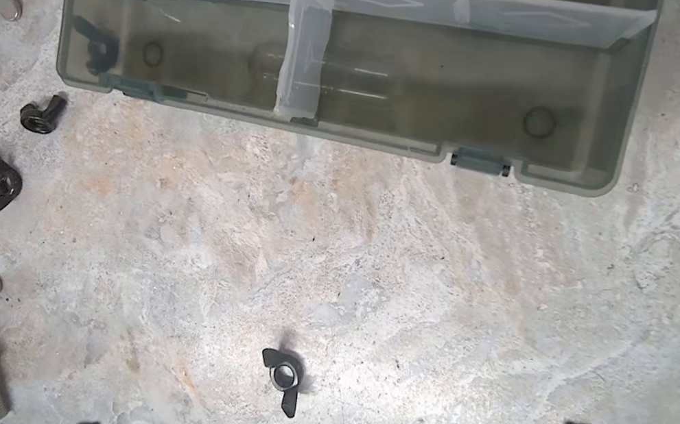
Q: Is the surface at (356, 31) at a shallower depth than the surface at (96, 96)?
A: Yes
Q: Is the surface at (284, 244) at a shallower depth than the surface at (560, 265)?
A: No
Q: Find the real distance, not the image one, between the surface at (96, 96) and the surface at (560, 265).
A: roughly 12.3 inches
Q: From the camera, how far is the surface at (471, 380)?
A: The camera is 10.4 inches from the surface at (471, 380).
